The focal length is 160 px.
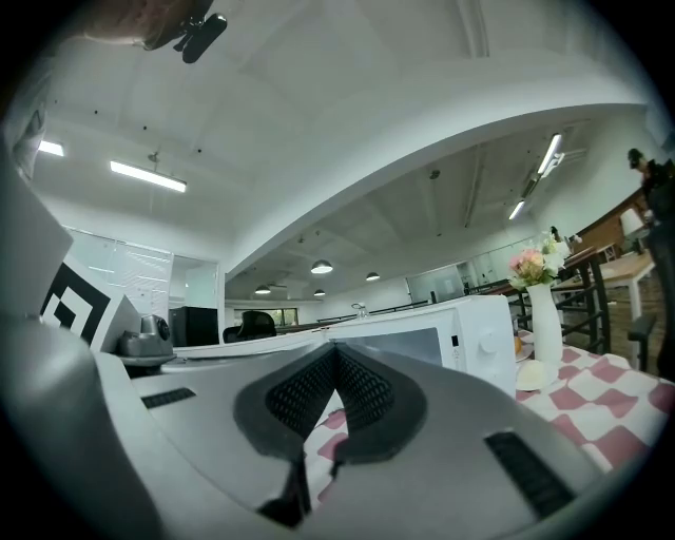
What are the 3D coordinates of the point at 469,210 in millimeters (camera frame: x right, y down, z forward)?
(3291, -1435, 3225)

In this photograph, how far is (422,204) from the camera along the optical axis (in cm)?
311.9

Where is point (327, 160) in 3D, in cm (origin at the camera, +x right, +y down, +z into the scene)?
(-13.4, -124.0, 165.1)

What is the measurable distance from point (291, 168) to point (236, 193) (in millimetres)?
1419

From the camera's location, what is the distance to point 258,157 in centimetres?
212.3

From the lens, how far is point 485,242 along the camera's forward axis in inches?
142.18

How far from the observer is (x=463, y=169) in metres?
2.180

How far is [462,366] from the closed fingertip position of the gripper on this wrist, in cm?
32.1

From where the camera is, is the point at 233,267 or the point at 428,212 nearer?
the point at 233,267

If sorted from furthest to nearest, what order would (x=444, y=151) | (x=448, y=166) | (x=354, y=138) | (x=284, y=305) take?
(x=284, y=305)
(x=448, y=166)
(x=354, y=138)
(x=444, y=151)

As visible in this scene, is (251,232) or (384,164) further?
(251,232)

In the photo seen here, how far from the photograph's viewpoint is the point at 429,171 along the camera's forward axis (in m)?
2.178

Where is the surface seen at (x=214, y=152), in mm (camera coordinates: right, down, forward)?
(-1958, -1813, 1798)

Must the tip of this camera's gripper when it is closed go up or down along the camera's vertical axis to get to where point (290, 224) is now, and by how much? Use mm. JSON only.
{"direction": "up", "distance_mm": 581}

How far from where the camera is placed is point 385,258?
200.45 inches

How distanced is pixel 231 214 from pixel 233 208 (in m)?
0.219

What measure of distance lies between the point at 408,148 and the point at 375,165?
0.322 meters

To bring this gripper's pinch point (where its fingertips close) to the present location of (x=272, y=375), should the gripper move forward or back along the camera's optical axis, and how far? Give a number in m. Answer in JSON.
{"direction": "back", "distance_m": 0.044}

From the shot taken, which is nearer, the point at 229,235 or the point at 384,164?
the point at 384,164

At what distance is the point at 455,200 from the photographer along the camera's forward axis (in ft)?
9.769

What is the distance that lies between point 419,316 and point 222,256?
144.47 inches

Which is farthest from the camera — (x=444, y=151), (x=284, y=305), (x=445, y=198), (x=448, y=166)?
(x=284, y=305)

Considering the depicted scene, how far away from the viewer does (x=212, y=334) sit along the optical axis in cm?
131.5

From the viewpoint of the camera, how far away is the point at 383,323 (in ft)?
1.153

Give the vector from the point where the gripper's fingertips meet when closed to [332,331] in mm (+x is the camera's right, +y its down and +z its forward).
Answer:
(-10, 124, 314)

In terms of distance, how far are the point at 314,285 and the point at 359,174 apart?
432.9 cm

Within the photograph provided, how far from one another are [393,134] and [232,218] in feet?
11.617
